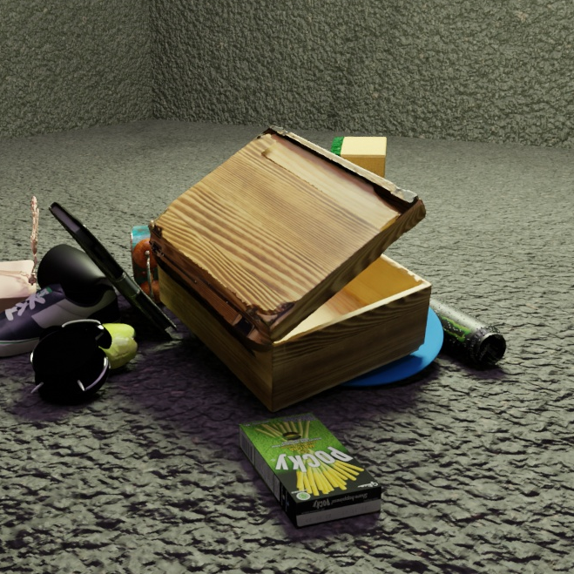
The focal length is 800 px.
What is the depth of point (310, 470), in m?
0.741
